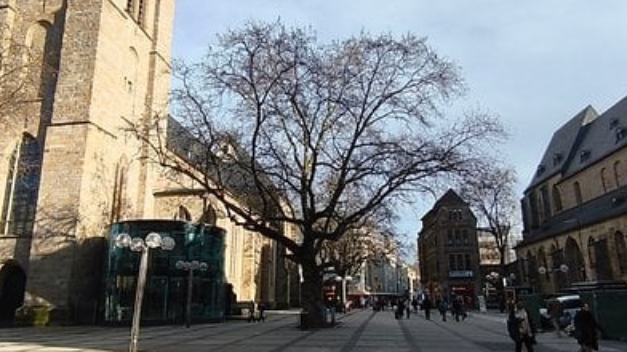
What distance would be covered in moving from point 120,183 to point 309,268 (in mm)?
17432

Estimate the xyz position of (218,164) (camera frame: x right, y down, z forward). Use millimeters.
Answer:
(-4725, -570, 24171)

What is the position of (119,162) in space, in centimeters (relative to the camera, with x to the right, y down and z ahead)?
(-1367, -92, 3427)

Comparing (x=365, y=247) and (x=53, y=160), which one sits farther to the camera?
(x=365, y=247)

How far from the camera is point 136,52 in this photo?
37174 millimetres

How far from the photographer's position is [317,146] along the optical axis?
2329 cm

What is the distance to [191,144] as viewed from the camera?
26.5 meters

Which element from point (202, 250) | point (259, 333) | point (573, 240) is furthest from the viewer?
point (573, 240)

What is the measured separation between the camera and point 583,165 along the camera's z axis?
48.2 metres

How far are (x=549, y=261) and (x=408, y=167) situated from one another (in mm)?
32770

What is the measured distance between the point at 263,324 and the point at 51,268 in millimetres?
12734

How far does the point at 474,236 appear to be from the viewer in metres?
69.9

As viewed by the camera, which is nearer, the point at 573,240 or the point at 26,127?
the point at 26,127

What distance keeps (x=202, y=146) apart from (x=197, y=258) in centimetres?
1050

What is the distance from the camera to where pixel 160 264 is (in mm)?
30684

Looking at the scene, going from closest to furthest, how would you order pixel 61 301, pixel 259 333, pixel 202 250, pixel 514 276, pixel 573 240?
pixel 259 333 → pixel 61 301 → pixel 202 250 → pixel 573 240 → pixel 514 276

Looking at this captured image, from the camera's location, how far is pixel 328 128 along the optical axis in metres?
23.5

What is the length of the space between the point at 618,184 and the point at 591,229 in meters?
6.41

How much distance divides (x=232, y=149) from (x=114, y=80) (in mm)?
14023

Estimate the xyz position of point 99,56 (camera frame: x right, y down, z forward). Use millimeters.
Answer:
(-13660, -7579, 31452)

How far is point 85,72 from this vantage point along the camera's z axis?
3112 cm

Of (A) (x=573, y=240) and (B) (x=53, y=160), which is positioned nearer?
(B) (x=53, y=160)

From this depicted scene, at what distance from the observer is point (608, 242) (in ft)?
121
